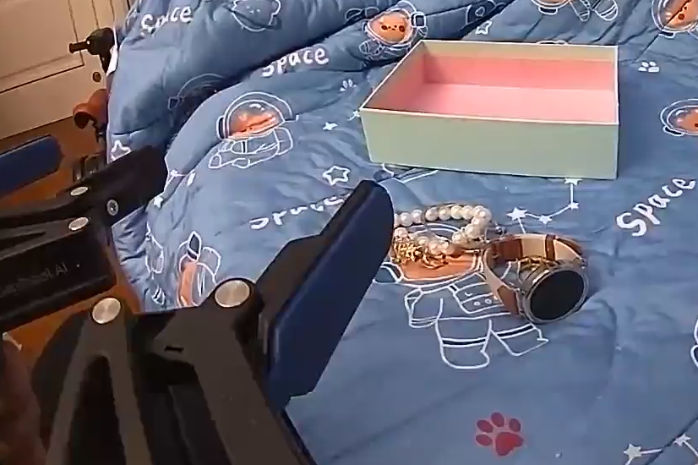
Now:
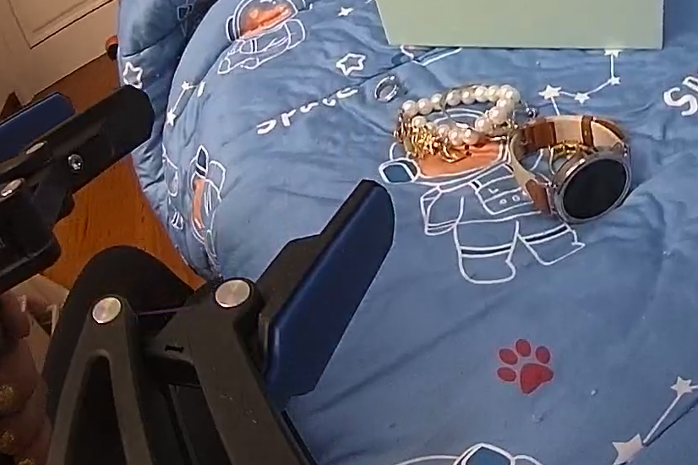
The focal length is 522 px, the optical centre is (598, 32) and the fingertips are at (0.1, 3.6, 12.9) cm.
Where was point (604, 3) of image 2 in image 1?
[565, 138]
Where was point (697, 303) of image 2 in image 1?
[646, 388]
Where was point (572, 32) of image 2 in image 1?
[536, 162]
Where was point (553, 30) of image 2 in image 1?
[520, 159]
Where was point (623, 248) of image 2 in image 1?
[581, 343]
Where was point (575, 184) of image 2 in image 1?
[540, 291]
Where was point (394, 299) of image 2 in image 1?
[384, 380]
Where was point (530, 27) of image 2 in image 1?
[499, 155]
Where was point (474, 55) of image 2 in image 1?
[449, 177]
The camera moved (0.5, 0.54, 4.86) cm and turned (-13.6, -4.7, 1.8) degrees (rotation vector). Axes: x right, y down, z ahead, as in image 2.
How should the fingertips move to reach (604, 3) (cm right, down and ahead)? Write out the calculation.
Match in image 1: (565, 138)
Lens distortion: too large to triangulate
Depth by eye ≈ 32.6 cm
Right of the camera = (x - centre x) * depth / focal length = (604 - 598) * 32.6 / 522 = 0.4 cm
Down from the camera = (y - centre y) * depth / focal length = (3 - 32) * 32.6 / 522 = -1.8 cm
From the fingertips = (right, down, depth) - fingertips = (0.4, -1.8, 32.6) - (0.1, 3.6, 12.9) = (0.3, -5.4, 19.7) cm
Between the fingers? no
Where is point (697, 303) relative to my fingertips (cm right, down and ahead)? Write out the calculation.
Match in image 1: (646, 388)
Lens distortion: too large to triangulate
Depth by eye ≈ 18.8 cm
Right of the camera ≈ 4.0 cm
Down from the camera ≈ 11.0 cm
From the fingertips = (right, down, depth) - fingertips = (4.0, 11.0, 18.8) - (0.1, 3.6, 12.9) = (3.9, 7.4, 5.9) cm
Between the fingers? no
